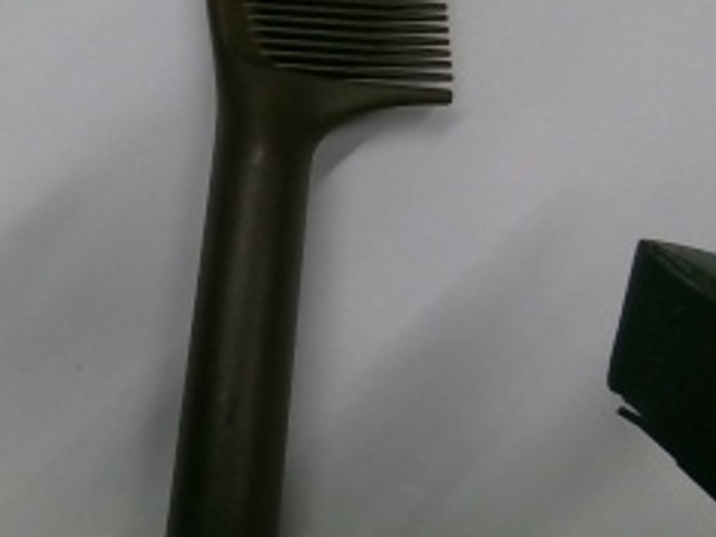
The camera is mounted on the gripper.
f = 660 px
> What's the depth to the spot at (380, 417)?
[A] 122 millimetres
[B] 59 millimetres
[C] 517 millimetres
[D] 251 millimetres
[A] 122 millimetres
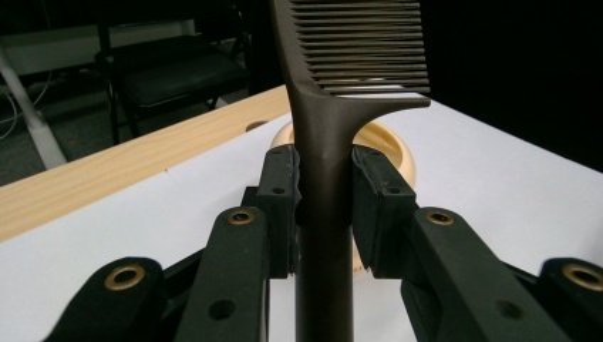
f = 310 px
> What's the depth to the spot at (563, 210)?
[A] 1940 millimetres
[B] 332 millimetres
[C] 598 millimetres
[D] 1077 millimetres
[B] 332 millimetres
